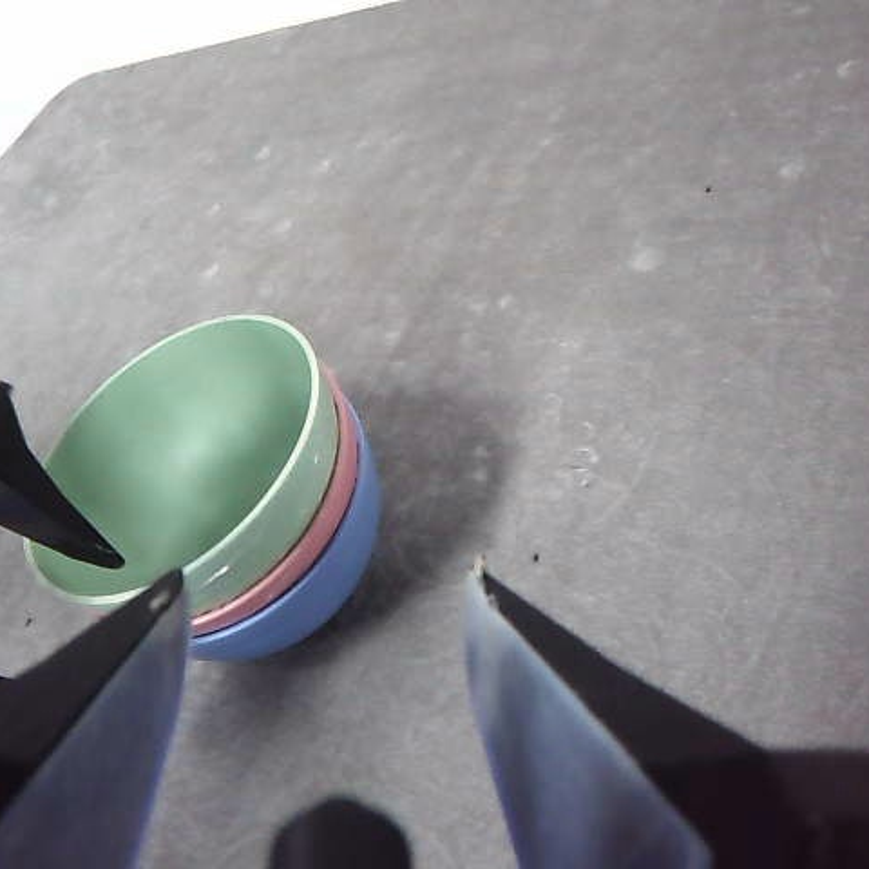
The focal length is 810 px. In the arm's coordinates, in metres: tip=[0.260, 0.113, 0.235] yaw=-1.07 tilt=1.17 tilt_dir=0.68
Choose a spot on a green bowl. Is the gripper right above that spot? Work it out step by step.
Green bowl: at (196, 444)
Spot straight below the gripper: below the image
Gap right in the image ≈ -0.133 m
Gap up in the image ≈ 0.211 m
Image right, in the arm's axes = (cos(yaw), sin(yaw)) = (cos(-1.07), sin(-1.07)) = (0.480, -0.877)
Image up, in the arm's axes = (-sin(yaw), cos(yaw)) = (0.877, 0.480)
Move = gap right × image right + gap up × image up = -0.133 × (0.480, -0.877) + 0.211 × (0.877, 0.480) = (0.121, 0.218) m
Goal = tip + move = (0.260, 0.113) + (0.121, 0.218) = (0.381, 0.331) m
Distance to move = √(0.121² + 0.218²) = 0.249 m
Lined up (within 0.02 m)? 0.249 ≥ 0.02, so no
